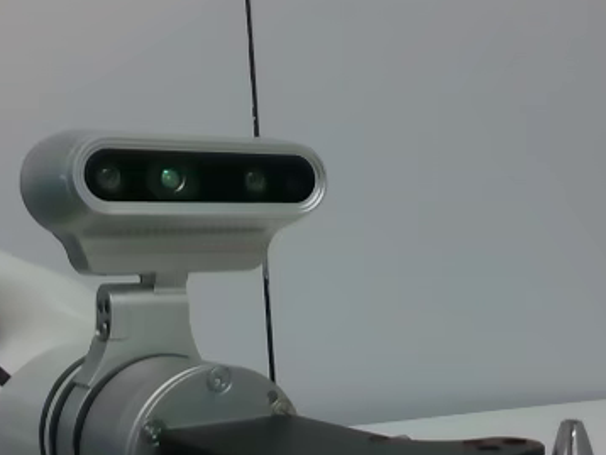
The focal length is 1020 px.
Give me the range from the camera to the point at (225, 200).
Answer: 30.1 cm
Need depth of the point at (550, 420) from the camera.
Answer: 78.9 cm
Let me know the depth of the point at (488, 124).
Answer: 80.9 cm
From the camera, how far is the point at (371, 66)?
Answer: 79.5 cm
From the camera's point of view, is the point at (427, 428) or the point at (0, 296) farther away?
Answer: the point at (427, 428)
